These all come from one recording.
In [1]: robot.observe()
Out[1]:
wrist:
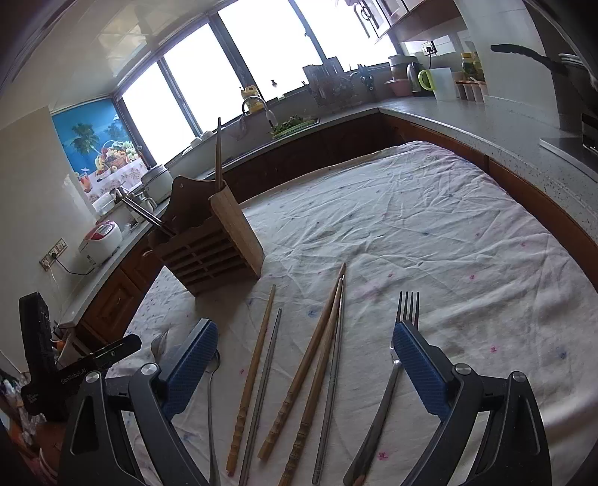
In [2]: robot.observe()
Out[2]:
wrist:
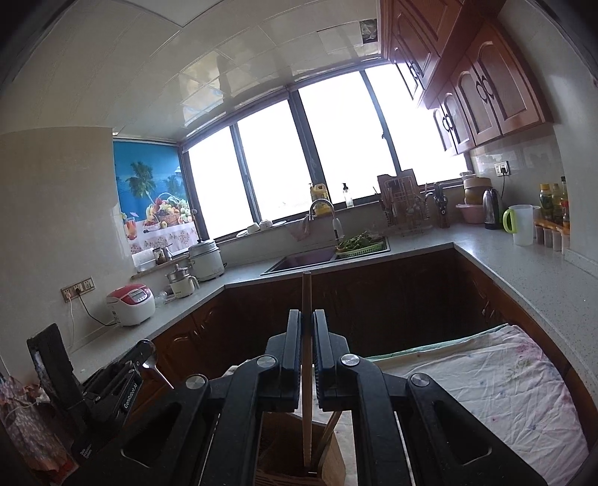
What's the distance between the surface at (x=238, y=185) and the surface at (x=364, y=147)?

4.0 ft

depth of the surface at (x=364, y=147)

5.5 ft

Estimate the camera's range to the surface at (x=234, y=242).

6.7 ft

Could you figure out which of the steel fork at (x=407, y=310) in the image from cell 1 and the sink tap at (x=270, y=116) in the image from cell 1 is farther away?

the sink tap

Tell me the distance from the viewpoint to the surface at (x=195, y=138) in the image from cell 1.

5.7 ft

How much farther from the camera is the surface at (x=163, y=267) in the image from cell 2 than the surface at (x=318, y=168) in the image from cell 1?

1.1 ft

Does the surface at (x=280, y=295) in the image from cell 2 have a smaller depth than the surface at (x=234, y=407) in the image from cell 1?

nope

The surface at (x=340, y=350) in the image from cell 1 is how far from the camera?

0.7 ft

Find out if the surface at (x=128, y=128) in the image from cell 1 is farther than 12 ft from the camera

nope

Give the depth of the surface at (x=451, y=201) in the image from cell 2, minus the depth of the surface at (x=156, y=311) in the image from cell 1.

3.0 ft

